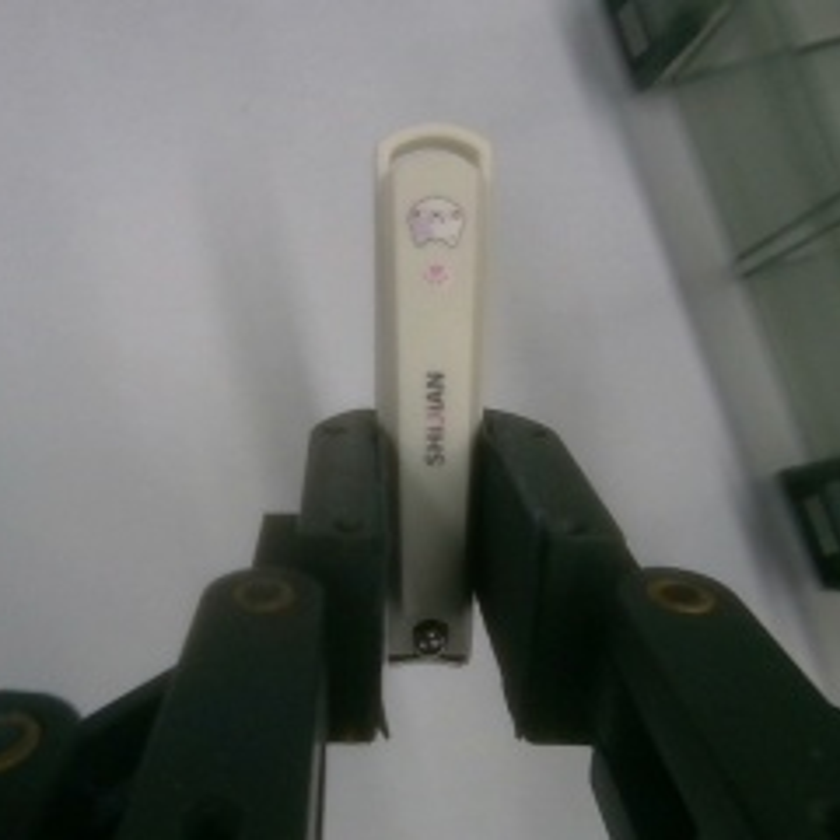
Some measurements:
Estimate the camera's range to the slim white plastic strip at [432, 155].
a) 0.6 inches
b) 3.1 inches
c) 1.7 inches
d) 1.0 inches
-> b) 3.1 inches
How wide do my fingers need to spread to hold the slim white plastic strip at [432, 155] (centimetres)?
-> 1.1 centimetres
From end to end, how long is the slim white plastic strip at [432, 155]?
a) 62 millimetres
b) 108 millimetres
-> a) 62 millimetres
